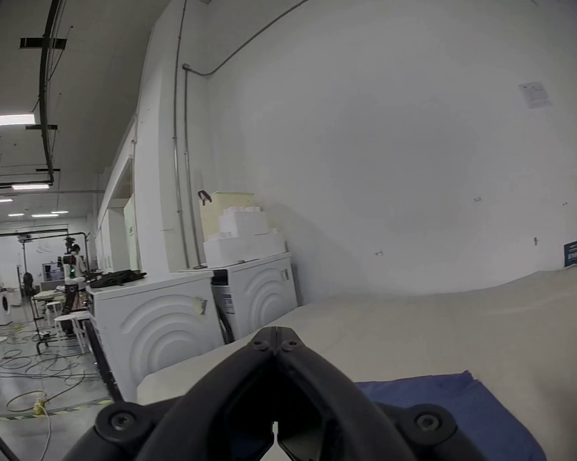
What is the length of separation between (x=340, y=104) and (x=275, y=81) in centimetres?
72.4

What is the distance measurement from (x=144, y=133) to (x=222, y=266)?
2.019 meters

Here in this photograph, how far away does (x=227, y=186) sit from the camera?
2122 mm

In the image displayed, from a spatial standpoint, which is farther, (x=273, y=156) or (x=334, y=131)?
(x=273, y=156)

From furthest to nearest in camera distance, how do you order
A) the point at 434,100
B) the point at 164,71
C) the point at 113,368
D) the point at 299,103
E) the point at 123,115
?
the point at 123,115 > the point at 164,71 > the point at 299,103 > the point at 434,100 > the point at 113,368

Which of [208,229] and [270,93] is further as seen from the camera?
[270,93]

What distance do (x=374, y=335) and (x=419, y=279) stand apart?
60.3 cm

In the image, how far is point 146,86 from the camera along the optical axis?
213.5cm

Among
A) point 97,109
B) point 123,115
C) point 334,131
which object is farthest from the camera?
point 123,115

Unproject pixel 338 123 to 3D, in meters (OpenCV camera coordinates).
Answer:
(0.344, -0.731, 1.388)

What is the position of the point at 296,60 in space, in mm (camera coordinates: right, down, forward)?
(89, -1440, 1531)

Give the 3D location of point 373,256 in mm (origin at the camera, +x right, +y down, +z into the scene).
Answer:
(527, 160, 1320)

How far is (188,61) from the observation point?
2.101 meters

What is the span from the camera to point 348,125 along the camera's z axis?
4.413ft

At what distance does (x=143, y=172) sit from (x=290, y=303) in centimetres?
197.9

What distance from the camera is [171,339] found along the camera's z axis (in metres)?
0.775

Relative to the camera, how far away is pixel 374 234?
130.7 centimetres

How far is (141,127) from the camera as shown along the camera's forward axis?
83.29 inches

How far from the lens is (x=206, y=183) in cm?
210.7

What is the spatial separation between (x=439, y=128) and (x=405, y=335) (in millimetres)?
1106

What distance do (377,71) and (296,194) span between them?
3.510 feet

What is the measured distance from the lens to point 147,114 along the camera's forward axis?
2.003 m

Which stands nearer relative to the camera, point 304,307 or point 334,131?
point 304,307
